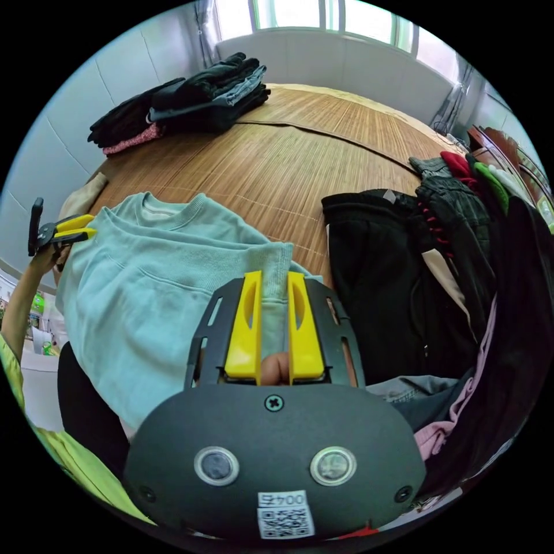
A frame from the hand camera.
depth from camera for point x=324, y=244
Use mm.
around 192 mm
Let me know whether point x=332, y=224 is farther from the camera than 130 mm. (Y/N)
Y
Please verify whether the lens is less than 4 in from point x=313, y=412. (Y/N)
Y
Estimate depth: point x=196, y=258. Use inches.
around 7.1 in
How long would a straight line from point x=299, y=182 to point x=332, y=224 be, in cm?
around 9.8 cm
